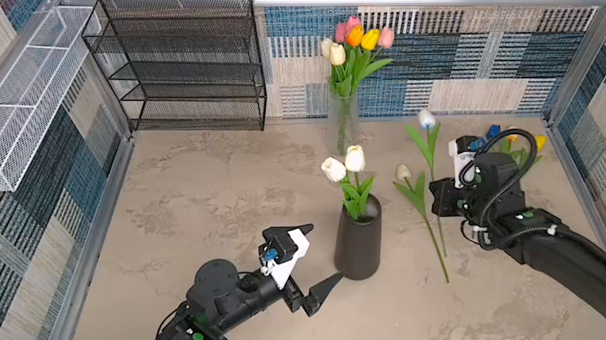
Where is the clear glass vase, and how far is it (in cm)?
(345, 110), 106.7 cm
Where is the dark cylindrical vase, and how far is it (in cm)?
(358, 243), 88.4 cm
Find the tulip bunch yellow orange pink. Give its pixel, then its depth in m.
(360, 62), 0.990 m
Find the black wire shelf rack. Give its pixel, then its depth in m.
(173, 64), 1.124 m
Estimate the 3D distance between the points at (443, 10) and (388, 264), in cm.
60.1
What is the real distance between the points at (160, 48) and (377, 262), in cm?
72.7
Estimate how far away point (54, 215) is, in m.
0.94
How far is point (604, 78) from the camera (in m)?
1.07
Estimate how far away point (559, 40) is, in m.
1.11
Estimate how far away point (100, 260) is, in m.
0.97
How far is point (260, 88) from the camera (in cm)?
114.0
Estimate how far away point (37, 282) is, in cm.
87.5
